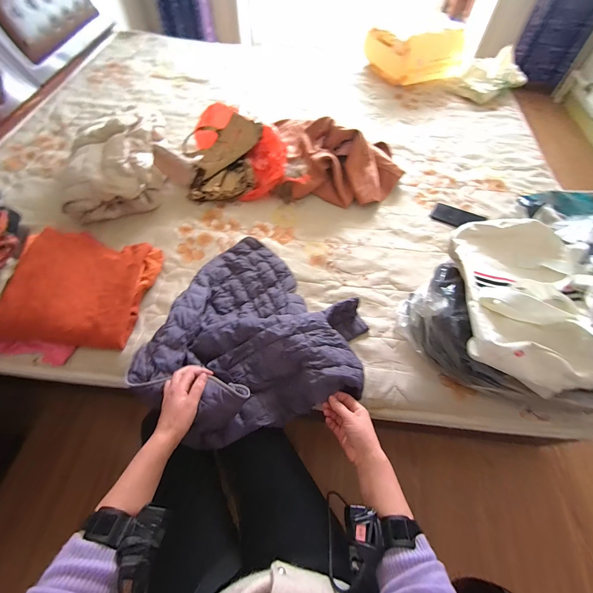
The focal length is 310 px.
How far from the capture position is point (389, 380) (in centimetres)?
68.6

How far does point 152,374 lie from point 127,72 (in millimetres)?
1717

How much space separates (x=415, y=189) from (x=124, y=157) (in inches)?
36.77

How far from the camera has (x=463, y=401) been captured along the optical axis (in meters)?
0.679

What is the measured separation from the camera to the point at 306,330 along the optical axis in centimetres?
62.4

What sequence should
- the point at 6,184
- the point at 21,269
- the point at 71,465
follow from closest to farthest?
the point at 21,269
the point at 71,465
the point at 6,184

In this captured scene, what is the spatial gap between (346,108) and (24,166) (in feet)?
4.314

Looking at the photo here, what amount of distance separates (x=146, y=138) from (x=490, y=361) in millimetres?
1064

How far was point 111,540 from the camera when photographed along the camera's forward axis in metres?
0.370

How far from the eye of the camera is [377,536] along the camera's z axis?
41.1cm

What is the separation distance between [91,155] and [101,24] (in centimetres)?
189.8

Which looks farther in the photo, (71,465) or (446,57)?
(446,57)

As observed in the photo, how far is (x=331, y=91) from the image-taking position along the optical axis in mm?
1517

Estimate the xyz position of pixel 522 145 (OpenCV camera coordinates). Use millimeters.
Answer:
(900, -602, 1216)

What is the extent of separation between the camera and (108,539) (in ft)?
1.210

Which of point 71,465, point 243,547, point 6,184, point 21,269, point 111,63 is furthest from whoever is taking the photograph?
point 111,63

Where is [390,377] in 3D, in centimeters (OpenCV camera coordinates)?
(21.1, 18.3, 68.7)

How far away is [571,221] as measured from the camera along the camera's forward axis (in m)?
0.690

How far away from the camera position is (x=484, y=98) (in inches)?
54.01

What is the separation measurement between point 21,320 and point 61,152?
866 millimetres

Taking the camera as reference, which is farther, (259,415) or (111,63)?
(111,63)

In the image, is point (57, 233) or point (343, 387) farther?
point (57, 233)

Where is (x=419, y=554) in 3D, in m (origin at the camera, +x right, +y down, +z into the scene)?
(0.158, 0.331, 0.392)
